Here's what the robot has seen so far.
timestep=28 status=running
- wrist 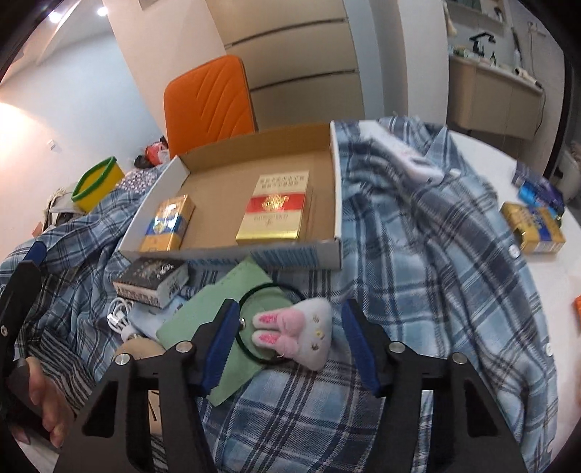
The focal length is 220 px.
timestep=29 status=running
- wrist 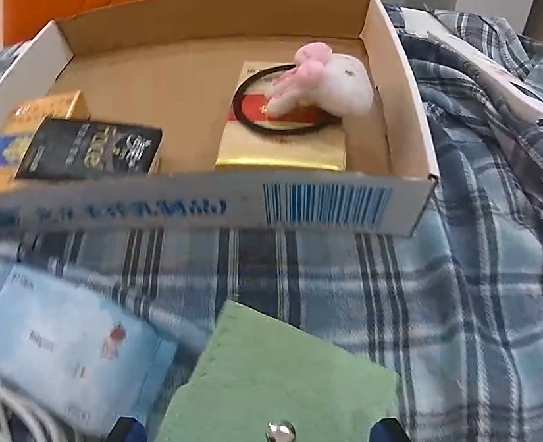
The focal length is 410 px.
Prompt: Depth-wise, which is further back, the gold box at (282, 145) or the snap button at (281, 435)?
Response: The gold box

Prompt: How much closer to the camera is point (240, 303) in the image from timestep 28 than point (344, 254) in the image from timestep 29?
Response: 2.5 centimetres

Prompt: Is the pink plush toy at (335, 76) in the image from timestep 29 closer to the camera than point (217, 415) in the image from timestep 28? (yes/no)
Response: No

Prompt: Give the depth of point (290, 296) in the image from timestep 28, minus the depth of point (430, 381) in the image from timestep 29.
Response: 3.7 centimetres

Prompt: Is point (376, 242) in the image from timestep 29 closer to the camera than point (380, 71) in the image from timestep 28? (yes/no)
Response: Yes

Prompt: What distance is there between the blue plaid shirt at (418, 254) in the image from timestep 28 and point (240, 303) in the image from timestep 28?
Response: 13.7 centimetres

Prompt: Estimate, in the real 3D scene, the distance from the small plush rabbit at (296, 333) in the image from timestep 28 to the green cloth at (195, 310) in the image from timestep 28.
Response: 7.3 centimetres

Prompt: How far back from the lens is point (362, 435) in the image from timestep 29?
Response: 11.3 centimetres

